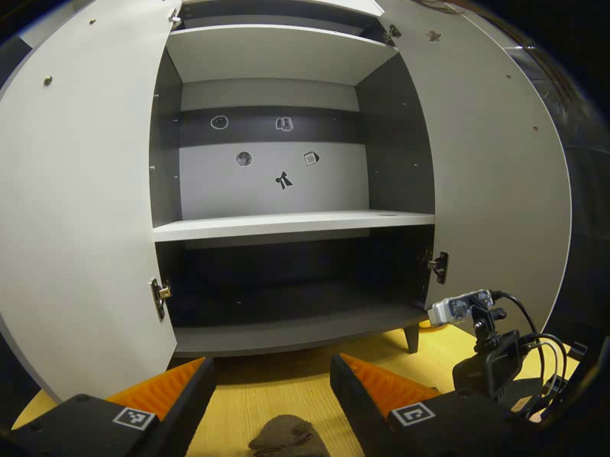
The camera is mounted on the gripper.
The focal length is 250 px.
How far back from the lens is the open shoe cabinet @ column 285, row 224? (in centimetres) Round it.
32
From where this photo was taken, how far away is the spot at column 223, row 231? (in centimetres) Round it.
30
Looking at this photo, is the spot at column 311, row 122 farther from the camera than the spot at column 218, row 350? (Y/N)
Y
Are the camera and the spot at column 245, row 222 separated by more than 64 cm? (Y/N)
N
I want to know how far the spot at column 235, row 281 is from the camera. (in centimetres) Round it.
56
Please tell me the depth of the spot at column 84, row 191 as seen from the camera. (in centimetres) Round it.
13
